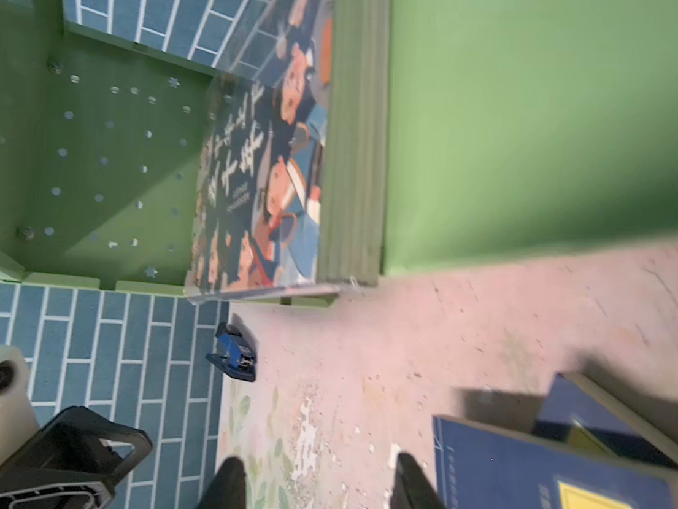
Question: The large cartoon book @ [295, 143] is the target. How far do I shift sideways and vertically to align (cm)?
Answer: 0.4 cm to the left, then 4.3 cm up

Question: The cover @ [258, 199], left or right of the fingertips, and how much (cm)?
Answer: 2.3 cm to the left

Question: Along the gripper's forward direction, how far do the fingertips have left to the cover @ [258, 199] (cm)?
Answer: approx. 12.7 cm

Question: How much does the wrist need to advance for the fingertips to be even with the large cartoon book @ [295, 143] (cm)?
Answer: approx. 10.7 cm

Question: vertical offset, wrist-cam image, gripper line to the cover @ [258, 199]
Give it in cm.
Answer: 1.2 cm up

